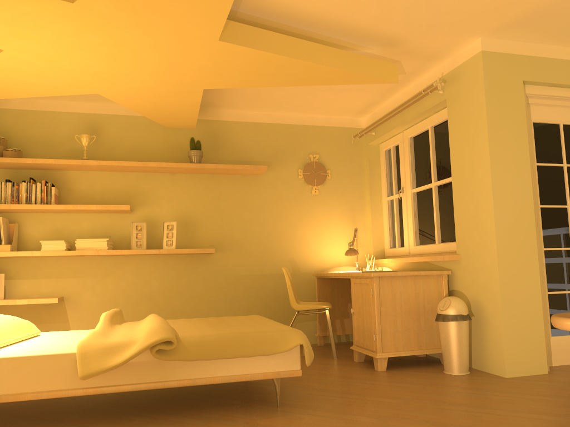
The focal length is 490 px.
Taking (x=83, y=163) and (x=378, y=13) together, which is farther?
(x=83, y=163)

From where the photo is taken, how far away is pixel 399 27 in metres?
3.40

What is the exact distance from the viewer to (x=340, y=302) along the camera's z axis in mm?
4991

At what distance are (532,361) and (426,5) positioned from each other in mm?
2479

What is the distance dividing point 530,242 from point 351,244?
66.2 inches

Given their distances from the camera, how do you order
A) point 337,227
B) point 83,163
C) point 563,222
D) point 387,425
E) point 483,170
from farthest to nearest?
point 337,227 > point 83,163 > point 563,222 > point 483,170 > point 387,425

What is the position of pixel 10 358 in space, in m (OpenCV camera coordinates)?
(-1.32, 0.70, 2.38)

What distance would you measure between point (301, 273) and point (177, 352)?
267 cm

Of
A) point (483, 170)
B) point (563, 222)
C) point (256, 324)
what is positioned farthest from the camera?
point (563, 222)

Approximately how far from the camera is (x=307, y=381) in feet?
11.1

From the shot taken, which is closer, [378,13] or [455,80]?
[378,13]

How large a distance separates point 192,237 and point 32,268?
145 centimetres

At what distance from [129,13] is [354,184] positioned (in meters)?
3.24

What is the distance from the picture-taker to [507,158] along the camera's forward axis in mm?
3520

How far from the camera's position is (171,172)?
4.80 m

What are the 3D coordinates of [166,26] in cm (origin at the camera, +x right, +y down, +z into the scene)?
(-68, -106, 280)

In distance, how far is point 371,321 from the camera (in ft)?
12.2

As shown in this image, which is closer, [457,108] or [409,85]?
[457,108]

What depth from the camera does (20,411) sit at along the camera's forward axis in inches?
111

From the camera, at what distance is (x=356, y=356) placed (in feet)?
13.1

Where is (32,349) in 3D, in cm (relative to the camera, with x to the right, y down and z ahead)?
(-131, 71, 256)

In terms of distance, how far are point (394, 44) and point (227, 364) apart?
2.56 metres

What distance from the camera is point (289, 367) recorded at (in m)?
2.73
